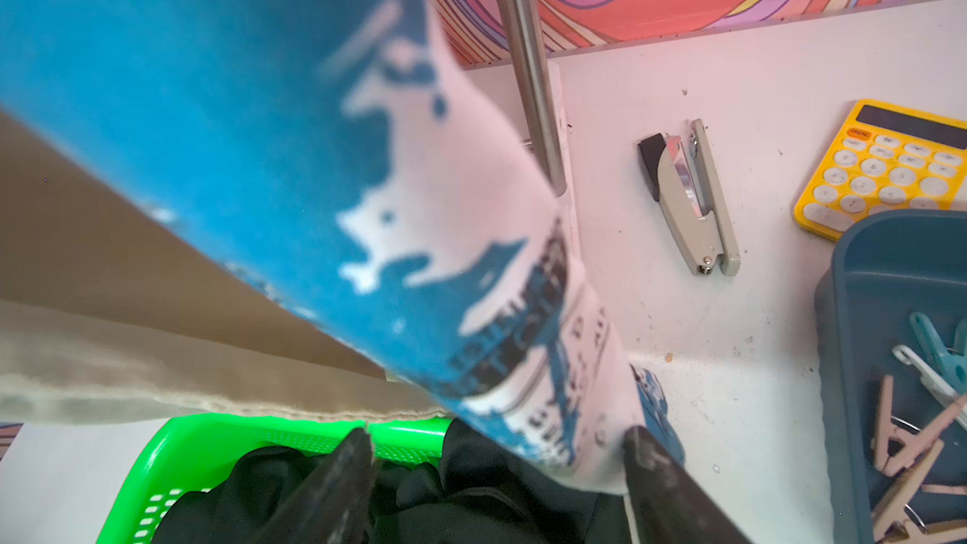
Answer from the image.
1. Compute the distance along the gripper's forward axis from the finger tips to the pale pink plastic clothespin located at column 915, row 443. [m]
0.094 m
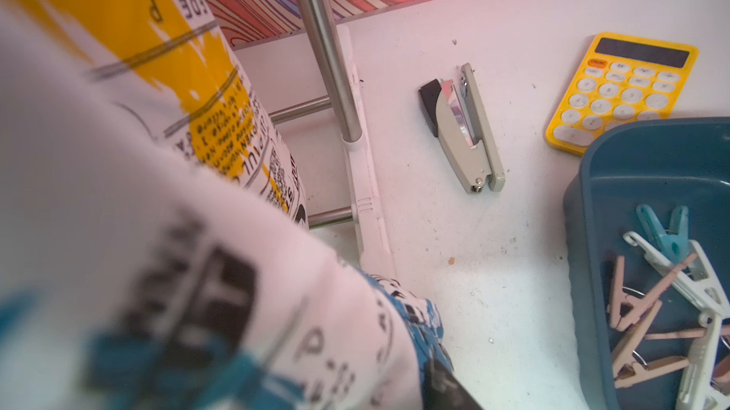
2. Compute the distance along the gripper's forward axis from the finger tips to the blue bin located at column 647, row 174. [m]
0.195 m
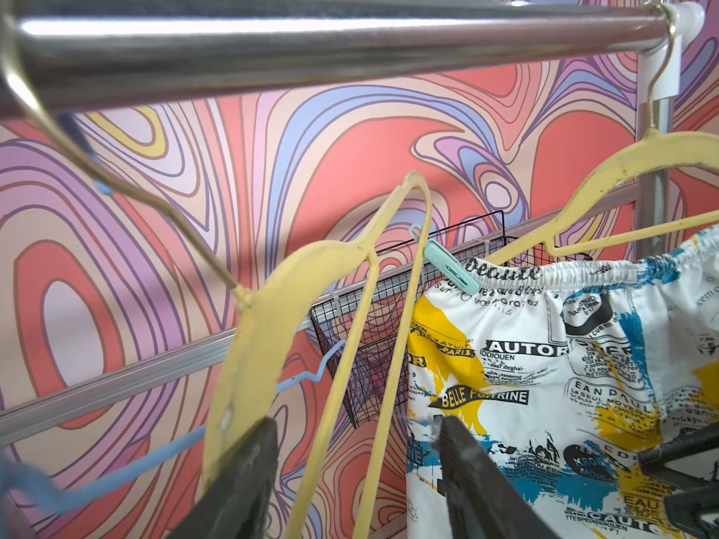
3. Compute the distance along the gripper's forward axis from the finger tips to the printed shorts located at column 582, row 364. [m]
0.141 m
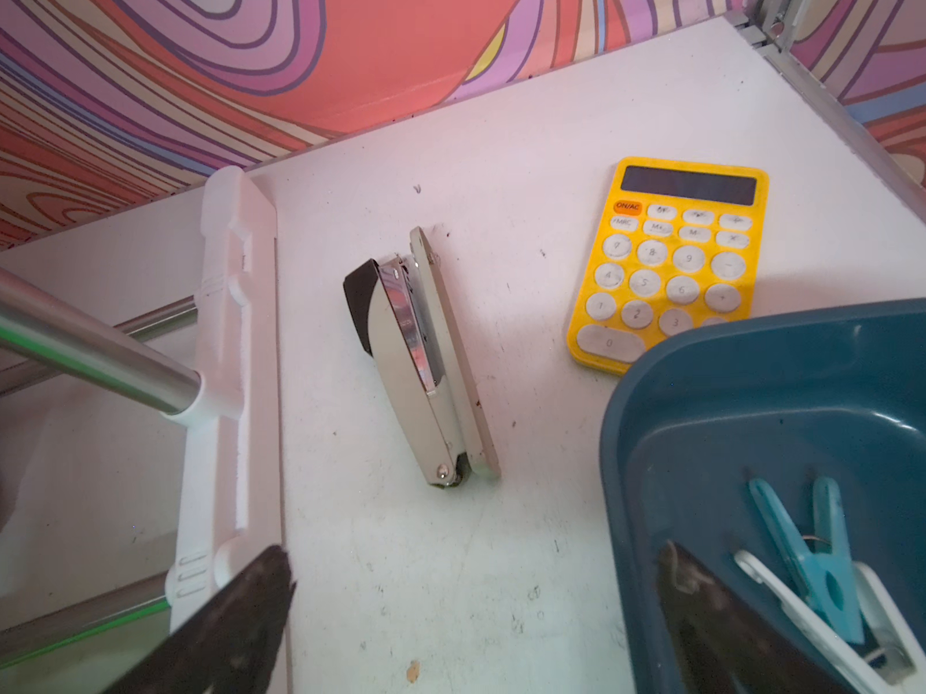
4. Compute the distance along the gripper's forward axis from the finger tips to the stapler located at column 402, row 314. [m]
0.152 m
